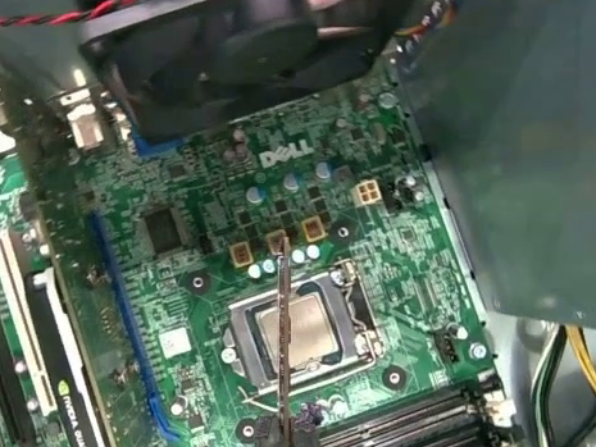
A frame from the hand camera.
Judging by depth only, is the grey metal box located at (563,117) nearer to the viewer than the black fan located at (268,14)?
No.
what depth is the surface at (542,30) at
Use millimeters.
166 millimeters.
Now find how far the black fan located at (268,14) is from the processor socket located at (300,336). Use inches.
5.9 inches.
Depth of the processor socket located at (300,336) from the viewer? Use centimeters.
24.0 centimeters.
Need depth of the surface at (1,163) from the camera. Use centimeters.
23.8 centimeters.
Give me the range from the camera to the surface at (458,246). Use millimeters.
267 millimeters.
